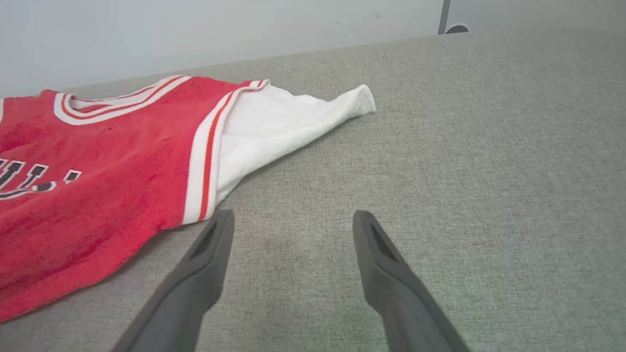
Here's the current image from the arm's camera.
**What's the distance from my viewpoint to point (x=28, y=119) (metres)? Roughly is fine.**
0.27 m, roughly.

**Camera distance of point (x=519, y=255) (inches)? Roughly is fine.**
About 6 in from the camera.

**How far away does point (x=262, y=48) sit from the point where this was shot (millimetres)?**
Estimated at 512 mm.

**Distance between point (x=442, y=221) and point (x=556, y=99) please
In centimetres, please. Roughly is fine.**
Around 15 cm.

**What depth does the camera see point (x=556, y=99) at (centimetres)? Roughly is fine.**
It's about 24 cm away.

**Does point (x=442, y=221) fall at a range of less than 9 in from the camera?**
Yes

